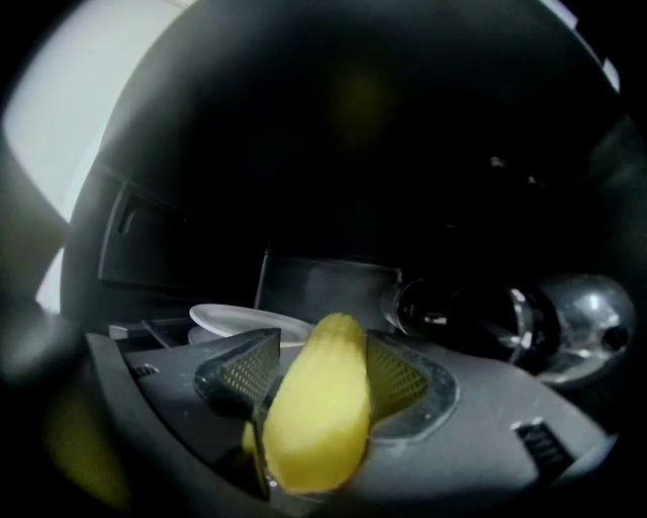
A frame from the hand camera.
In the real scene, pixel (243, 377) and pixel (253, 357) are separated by 1.3 cm, point to point.
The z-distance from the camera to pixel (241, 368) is 6.3 cm.
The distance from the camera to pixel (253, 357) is 7.4 cm.
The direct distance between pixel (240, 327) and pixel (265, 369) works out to 11.0 cm.
